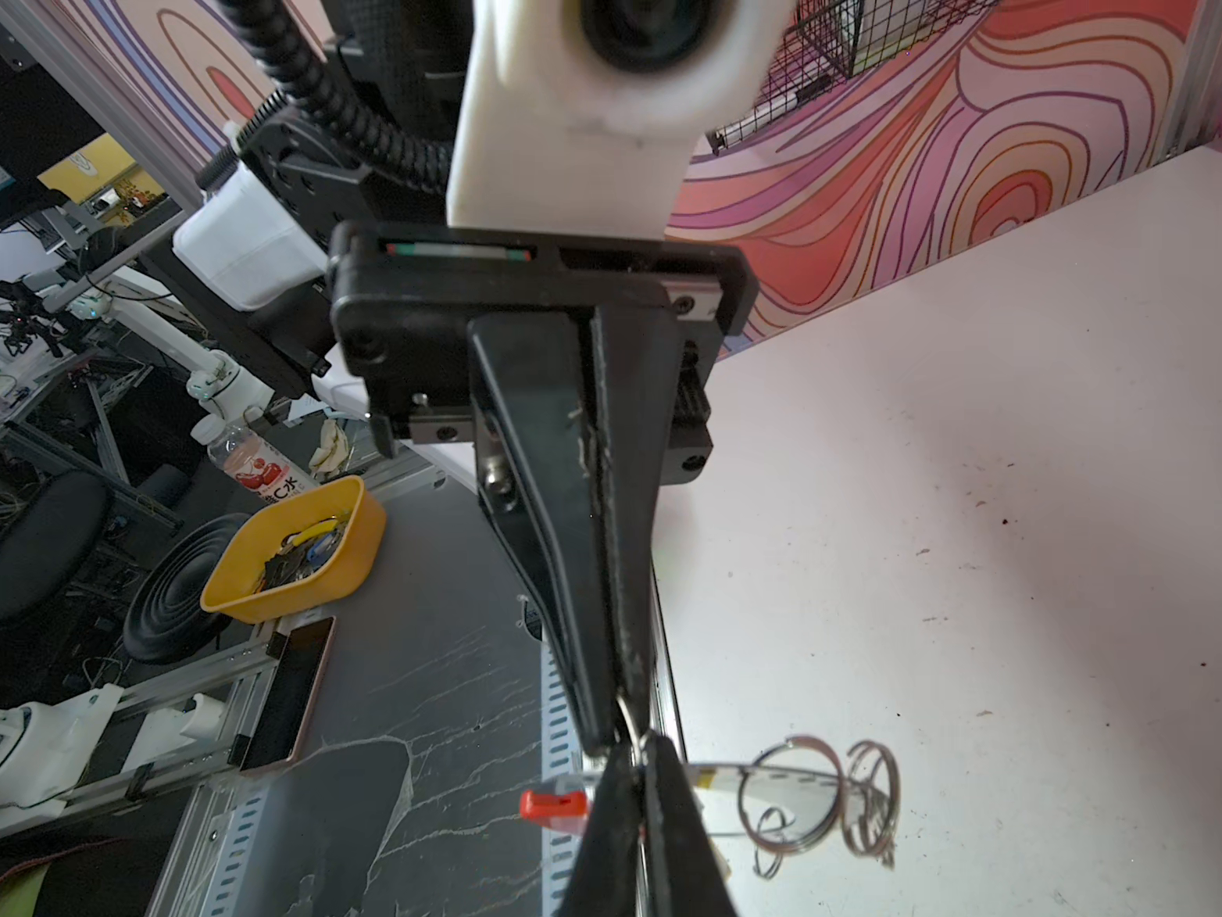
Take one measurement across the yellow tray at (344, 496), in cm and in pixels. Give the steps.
Physical span ≈ 26.6 cm
Opposite edges: (203, 590), (386, 520)
Apparent span = √((386 - 203)² + (590 - 520)²) = 196 px
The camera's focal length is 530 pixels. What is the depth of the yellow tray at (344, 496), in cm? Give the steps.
Distance from the camera = focal length · physical span / apparent span = 530 · 26.6 / 196 = 71.9 cm
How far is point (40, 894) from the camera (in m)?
0.62
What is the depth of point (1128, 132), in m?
0.63
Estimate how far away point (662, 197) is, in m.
0.12
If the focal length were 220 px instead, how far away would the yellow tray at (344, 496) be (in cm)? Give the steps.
Distance from the camera = focal length · physical span / apparent span = 220 · 26.6 / 196 = 29.9 cm
